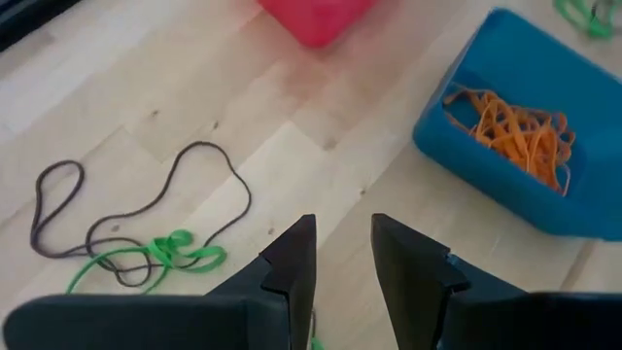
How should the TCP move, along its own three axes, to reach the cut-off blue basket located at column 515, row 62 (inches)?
Right: 6.9 in, then up: 2.3 in, then forward: 8.3 in.

